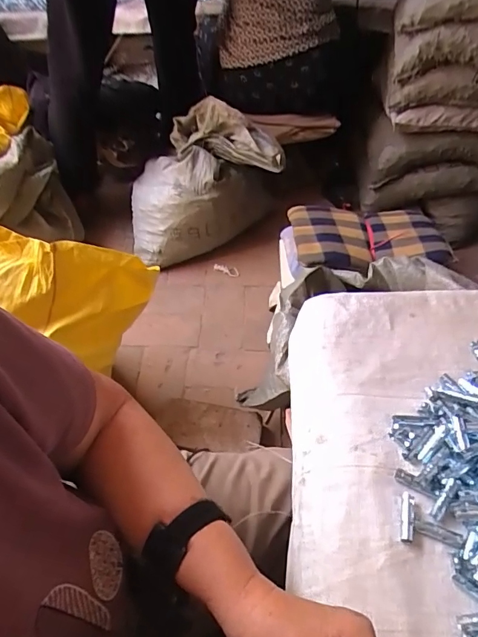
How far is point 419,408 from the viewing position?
461 millimetres

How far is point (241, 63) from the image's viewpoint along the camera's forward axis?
1.00m

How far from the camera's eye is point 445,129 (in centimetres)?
126.0

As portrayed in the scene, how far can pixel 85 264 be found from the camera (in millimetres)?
662

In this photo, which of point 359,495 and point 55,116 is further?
point 55,116

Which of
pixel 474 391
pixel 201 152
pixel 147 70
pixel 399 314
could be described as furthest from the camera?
pixel 147 70

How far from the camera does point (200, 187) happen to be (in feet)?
3.57

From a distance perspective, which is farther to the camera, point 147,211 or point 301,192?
point 301,192

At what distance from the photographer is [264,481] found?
1.744 ft

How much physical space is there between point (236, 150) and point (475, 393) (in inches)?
32.59

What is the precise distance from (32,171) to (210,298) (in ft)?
1.77

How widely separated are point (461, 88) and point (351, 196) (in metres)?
0.42

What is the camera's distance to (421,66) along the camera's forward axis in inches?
44.37

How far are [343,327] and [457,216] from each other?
1.13 m

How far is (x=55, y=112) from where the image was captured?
41.66 inches

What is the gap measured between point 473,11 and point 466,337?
0.96 metres

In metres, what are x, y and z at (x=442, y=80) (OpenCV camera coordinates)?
(0.538, -0.629, 1.152)

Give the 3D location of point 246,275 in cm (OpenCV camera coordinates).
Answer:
(2.1, -12.1, 121.6)

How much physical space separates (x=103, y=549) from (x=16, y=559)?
0.11 metres

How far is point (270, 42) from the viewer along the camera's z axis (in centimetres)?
94.5

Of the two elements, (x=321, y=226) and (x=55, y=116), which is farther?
(x=55, y=116)

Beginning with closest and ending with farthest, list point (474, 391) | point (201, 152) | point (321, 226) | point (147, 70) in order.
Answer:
point (474, 391), point (321, 226), point (201, 152), point (147, 70)

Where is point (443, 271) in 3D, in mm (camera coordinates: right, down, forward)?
(322, -75, 686)
